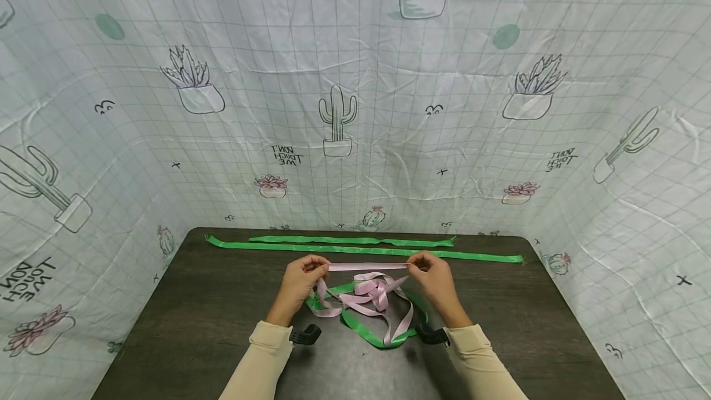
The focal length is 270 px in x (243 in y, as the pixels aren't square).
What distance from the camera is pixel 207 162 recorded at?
599 mm

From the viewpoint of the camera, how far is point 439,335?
0.461 m

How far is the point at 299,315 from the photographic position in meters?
0.599

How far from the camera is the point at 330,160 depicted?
0.582 m

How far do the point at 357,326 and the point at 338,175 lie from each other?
1.219 ft

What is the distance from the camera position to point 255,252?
717 millimetres

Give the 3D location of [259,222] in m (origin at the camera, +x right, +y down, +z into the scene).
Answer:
(-0.240, 0.071, 0.759)

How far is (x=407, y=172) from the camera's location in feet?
1.980

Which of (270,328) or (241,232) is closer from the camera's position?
(270,328)

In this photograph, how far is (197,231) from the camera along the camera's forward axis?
781 millimetres

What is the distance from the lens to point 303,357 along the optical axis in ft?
1.751

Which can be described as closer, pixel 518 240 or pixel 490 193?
pixel 490 193

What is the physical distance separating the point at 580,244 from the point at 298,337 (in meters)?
0.611

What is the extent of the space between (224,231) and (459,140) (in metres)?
0.681

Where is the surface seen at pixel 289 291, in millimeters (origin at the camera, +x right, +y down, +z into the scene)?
(-100, 184, 485)

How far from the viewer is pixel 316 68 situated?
0.437 meters

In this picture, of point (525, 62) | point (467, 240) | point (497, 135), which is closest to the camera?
point (525, 62)

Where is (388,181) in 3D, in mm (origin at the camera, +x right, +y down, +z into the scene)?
(106, -47, 635)

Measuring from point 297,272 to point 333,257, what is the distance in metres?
0.182

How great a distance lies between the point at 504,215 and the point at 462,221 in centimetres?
10.4

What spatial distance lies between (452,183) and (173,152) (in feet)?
2.084

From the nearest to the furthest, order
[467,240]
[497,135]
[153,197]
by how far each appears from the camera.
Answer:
1. [497,135]
2. [153,197]
3. [467,240]

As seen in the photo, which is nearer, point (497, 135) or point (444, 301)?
point (444, 301)
